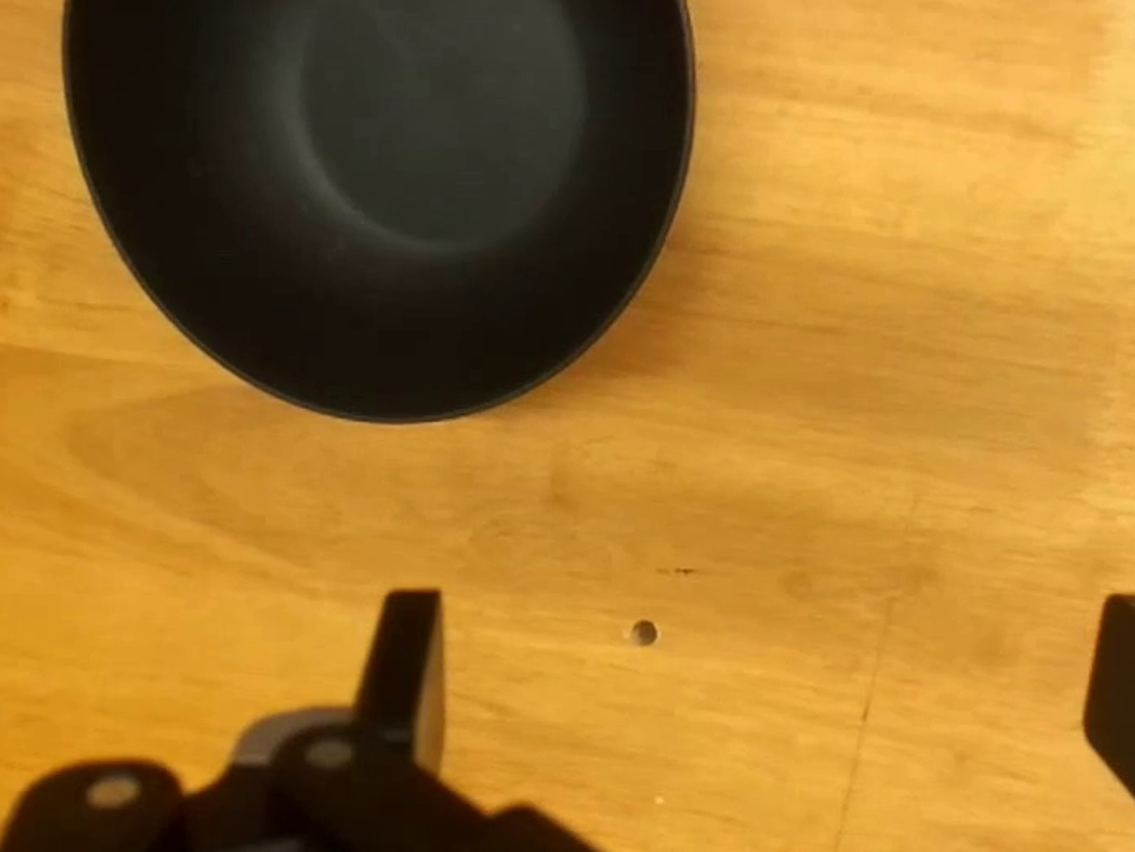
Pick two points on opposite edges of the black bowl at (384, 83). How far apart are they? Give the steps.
Actual span ≈ 16.8 cm
Opposite edges: (83, 163), (686, 163)
Span in pixels = 686 − 83 = 603 px
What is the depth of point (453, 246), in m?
0.393
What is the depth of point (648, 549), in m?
0.418
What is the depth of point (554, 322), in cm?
35.8
